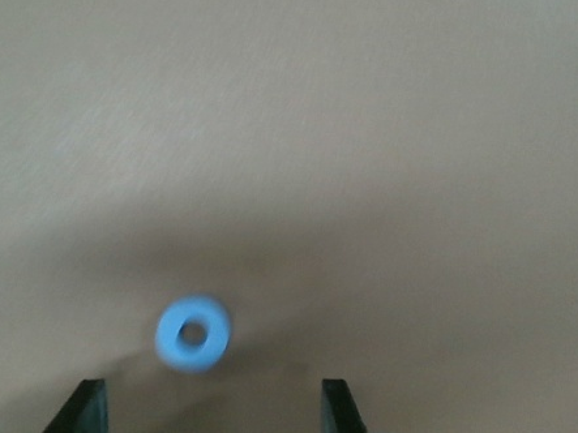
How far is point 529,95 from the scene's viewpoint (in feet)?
0.68

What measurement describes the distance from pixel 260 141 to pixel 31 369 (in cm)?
11.6

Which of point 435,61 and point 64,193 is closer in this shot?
point 64,193

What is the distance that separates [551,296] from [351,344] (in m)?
0.08

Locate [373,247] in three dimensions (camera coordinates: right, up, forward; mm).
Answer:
(32, -12, 196)

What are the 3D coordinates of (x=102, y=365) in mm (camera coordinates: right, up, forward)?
(-67, -54, 178)

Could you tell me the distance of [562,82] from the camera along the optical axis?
209 mm

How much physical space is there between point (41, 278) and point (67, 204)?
0.03m

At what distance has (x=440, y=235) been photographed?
0.659 ft

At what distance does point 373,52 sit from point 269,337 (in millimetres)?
114

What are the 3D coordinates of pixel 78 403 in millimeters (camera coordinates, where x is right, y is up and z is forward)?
(-58, -51, 134)

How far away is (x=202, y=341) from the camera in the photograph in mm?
183

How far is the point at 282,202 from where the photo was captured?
18.8 centimetres

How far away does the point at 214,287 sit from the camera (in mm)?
185

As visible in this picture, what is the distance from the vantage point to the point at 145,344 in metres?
0.18

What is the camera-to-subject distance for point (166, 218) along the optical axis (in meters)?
0.18

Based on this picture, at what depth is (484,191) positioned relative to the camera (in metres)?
0.20

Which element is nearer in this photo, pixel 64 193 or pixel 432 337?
pixel 64 193

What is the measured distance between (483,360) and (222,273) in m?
0.11

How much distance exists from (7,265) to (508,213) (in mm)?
189
